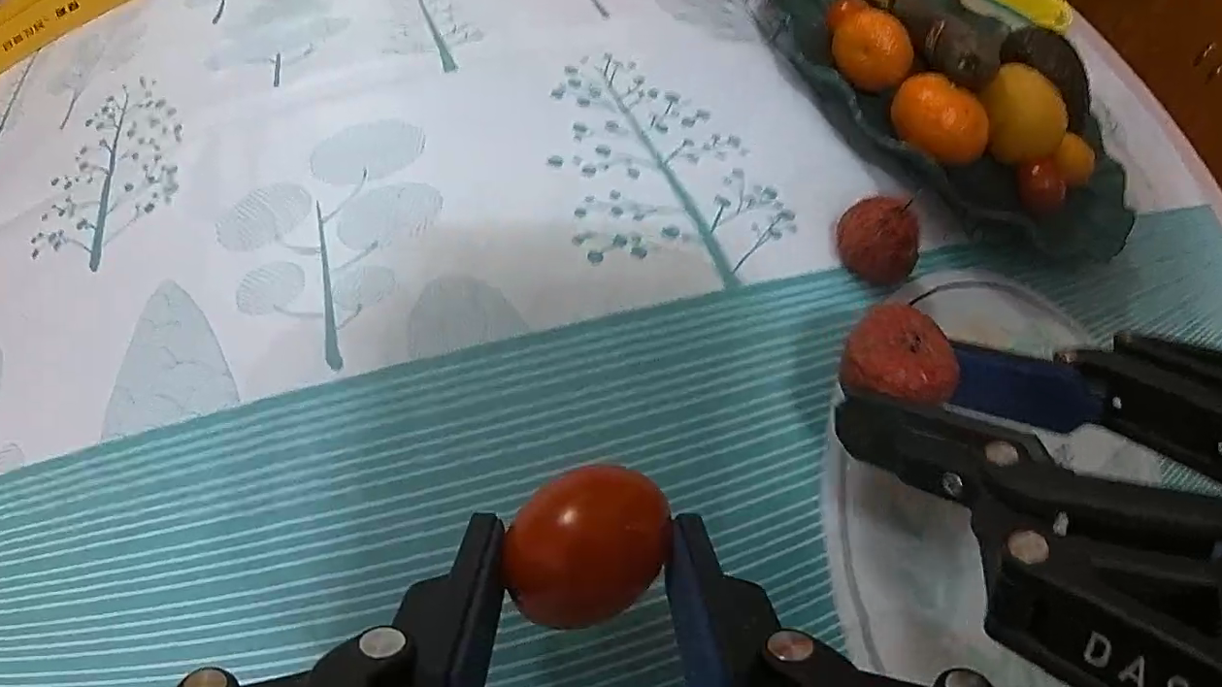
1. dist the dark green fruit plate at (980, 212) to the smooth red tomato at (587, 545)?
Approx. 201 mm.
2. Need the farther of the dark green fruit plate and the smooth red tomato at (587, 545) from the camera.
The dark green fruit plate.
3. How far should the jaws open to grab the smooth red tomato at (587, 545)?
Approx. 34 mm.
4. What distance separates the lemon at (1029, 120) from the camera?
Approx. 199 mm.
